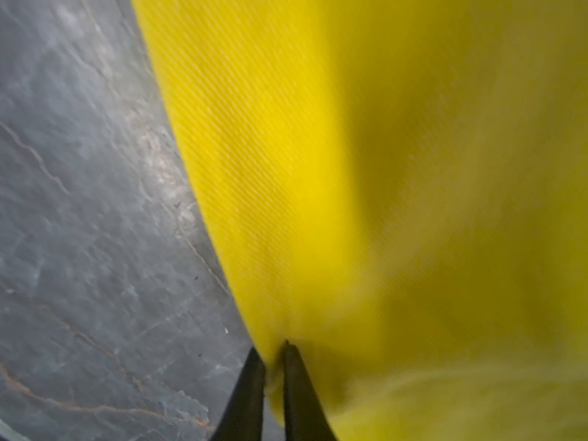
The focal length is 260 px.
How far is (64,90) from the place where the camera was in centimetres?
6.1

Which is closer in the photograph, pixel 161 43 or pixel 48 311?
pixel 161 43

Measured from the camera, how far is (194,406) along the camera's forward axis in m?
0.118

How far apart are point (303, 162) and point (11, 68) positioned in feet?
0.258

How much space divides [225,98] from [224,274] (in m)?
0.054

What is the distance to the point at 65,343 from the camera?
3.69 inches

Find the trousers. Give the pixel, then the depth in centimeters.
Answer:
(378,193), 8.2 centimeters

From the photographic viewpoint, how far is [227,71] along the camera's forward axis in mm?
63

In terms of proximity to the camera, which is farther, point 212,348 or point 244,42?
point 212,348

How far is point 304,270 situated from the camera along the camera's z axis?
0.087 m

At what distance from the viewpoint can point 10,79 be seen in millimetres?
58

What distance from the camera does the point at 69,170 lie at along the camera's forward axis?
0.226 ft

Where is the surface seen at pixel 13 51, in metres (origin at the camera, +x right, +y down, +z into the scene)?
(-0.069, -0.039, 0.056)

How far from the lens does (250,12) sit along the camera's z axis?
0.059 meters

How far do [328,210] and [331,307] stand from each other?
1.34 inches

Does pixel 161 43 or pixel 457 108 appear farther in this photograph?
pixel 457 108

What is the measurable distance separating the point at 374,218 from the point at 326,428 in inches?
2.16

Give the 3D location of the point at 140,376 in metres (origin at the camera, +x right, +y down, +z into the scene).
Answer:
(-0.067, 0.063, 0.106)
